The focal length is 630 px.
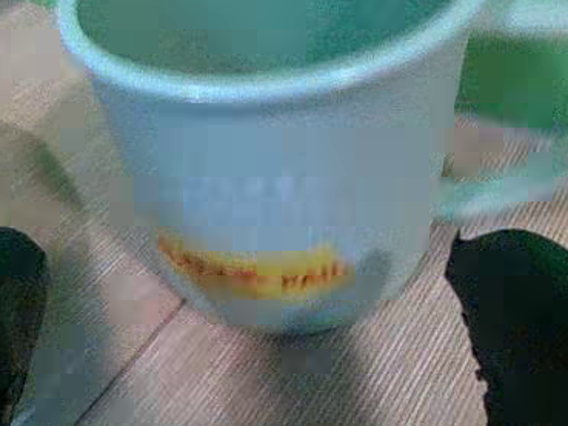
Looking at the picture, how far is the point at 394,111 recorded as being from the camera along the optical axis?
0.369 ft

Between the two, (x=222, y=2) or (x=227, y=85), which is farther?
(x=222, y=2)

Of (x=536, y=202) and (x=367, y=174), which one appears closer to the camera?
(x=367, y=174)

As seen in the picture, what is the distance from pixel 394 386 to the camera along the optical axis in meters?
0.148

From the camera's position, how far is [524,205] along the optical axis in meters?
0.180

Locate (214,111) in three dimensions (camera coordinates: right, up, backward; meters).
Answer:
(-0.012, 0.017, -0.104)

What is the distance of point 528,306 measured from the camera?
0.277 feet

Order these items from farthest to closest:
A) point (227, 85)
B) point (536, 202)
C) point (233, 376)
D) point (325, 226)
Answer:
1. point (536, 202)
2. point (233, 376)
3. point (325, 226)
4. point (227, 85)

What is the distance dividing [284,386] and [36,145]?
0.450ft

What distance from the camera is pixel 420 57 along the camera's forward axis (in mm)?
107

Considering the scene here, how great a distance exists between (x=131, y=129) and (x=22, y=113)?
0.146 m

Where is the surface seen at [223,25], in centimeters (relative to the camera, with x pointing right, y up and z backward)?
(-1.6, 5.1, -16.6)

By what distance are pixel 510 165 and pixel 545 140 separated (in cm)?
1.4

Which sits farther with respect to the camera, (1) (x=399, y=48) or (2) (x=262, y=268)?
(2) (x=262, y=268)

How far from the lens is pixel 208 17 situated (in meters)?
0.163

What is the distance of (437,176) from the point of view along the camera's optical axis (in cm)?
14.8

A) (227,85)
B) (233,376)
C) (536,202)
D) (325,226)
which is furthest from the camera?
(536,202)

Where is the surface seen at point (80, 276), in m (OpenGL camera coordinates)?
(-0.061, -0.019, -0.179)

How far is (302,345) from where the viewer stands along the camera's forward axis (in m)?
0.157

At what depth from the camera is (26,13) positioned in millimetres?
301

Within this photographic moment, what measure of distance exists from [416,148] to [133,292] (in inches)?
3.59

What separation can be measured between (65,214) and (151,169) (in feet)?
0.284

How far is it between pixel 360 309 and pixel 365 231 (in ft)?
0.098
